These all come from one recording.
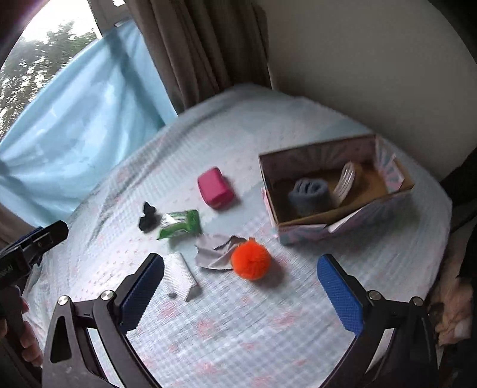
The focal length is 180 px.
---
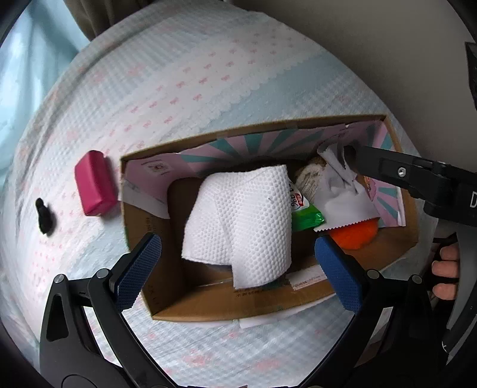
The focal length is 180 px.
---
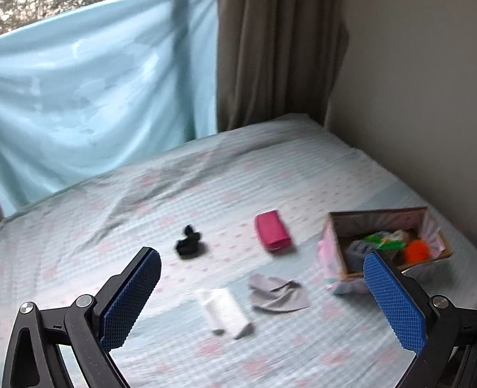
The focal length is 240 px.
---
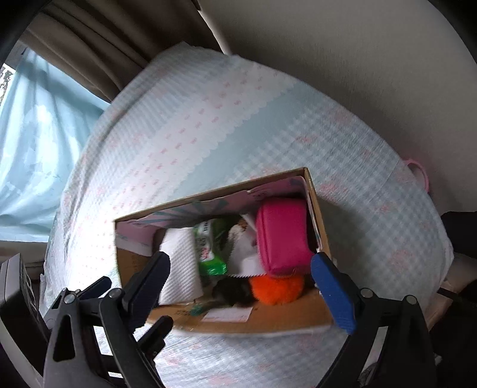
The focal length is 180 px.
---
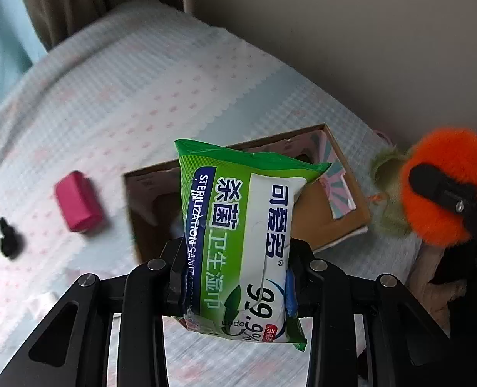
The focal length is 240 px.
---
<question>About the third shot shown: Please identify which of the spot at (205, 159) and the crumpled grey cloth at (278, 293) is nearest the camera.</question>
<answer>the crumpled grey cloth at (278, 293)</answer>
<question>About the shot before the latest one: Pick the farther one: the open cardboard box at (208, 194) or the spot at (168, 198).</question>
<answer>the spot at (168, 198)</answer>
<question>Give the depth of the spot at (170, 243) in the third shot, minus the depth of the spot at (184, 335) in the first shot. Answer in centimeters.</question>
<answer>30.6 cm</answer>
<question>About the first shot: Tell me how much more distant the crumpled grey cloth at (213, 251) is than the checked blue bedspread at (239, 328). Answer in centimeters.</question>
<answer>approx. 9.2 cm</answer>
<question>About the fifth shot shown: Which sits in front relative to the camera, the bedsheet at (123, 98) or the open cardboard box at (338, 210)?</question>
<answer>the open cardboard box</answer>
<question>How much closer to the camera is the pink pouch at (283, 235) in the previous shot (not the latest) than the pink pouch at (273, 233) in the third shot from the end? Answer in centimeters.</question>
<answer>39.3 cm</answer>
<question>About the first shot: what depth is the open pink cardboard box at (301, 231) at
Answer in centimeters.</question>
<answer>approx. 29.0 cm</answer>
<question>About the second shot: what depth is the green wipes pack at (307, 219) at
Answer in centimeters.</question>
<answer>approx. 16.7 cm</answer>
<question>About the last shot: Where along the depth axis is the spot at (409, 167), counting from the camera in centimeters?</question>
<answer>approx. 9.8 cm</answer>
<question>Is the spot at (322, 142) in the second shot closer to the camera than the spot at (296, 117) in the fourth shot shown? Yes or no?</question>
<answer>yes</answer>
